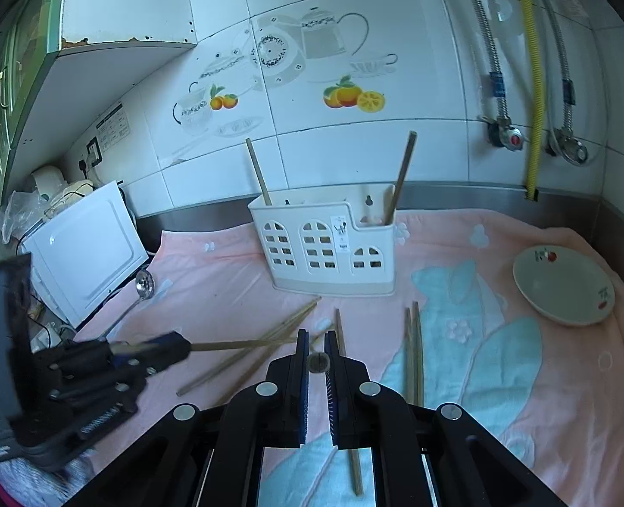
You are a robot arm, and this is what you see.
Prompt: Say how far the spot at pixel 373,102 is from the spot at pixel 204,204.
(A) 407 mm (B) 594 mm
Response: A

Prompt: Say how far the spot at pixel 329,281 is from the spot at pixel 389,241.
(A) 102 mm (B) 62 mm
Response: A

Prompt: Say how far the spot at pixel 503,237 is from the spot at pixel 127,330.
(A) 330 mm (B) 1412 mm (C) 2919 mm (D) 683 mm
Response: D

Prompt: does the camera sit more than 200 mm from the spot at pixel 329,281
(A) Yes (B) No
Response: A

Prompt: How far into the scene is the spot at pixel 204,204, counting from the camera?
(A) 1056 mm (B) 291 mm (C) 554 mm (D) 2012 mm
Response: C

